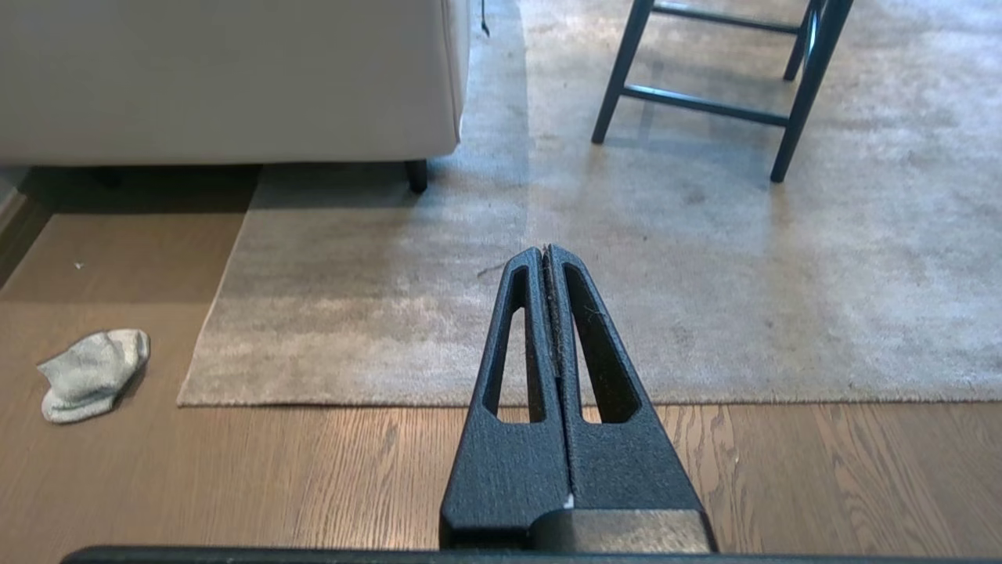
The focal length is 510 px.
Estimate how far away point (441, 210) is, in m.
0.98
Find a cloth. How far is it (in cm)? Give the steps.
Position in the image: (92, 375)
Opposite edges: (82, 337), (108, 411)
Size in the image = √((108 − 82)² + (411 − 337)²) = 78 px
Physical size ≈ 11.9 cm
Distance from the camera = focal length × physical size / size in the image = 510 × 11.9 / 78 = 77.8 cm
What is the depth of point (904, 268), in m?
0.90
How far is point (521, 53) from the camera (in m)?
1.27
